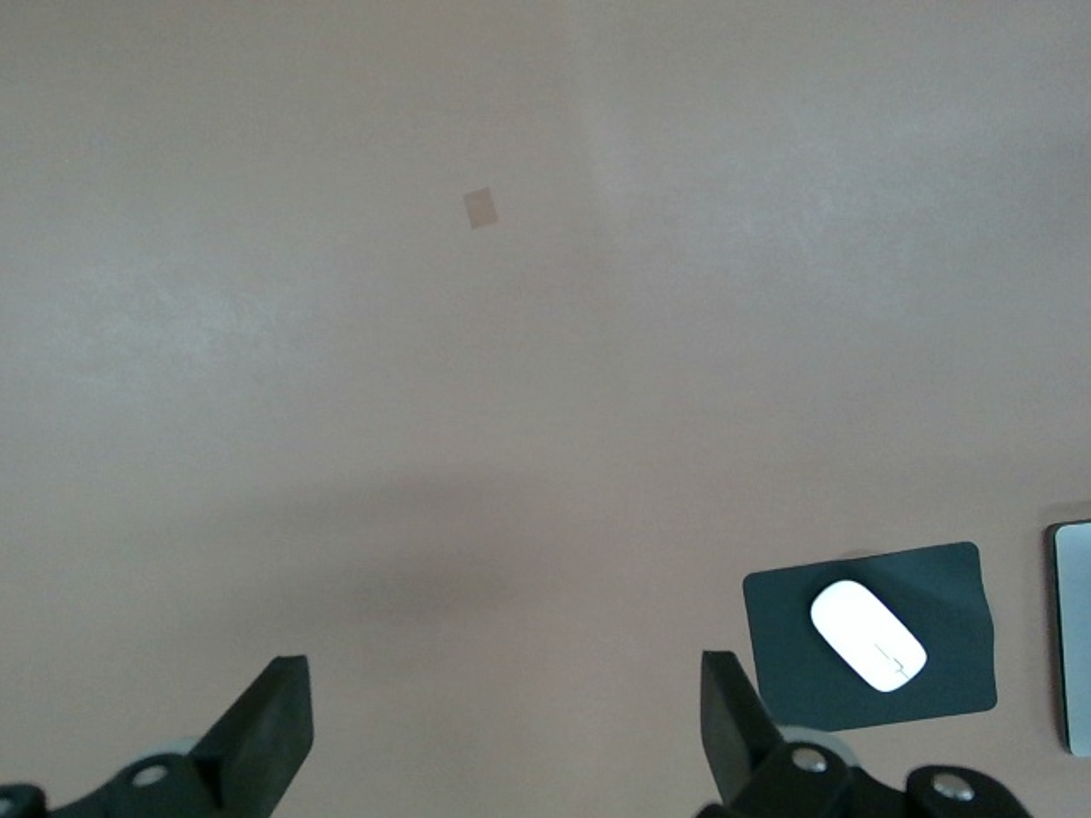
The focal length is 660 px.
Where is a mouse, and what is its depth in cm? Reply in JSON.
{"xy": [870, 638], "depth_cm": 56.8}
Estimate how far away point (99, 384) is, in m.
0.605
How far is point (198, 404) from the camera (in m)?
0.601
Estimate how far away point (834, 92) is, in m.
0.533
